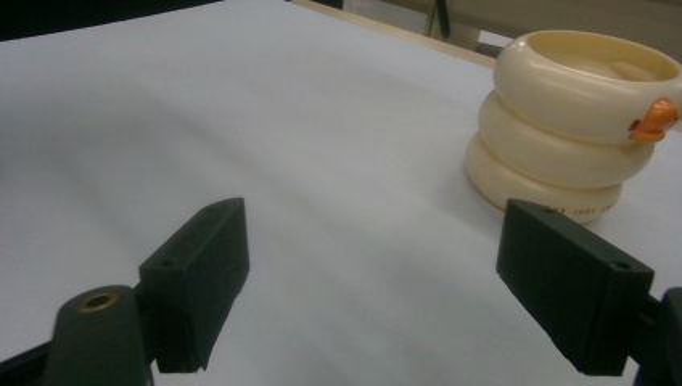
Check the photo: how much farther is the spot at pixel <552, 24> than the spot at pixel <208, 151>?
788 mm.
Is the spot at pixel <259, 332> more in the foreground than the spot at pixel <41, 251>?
Yes.
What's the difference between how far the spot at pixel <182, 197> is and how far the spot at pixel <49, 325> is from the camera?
69 mm.
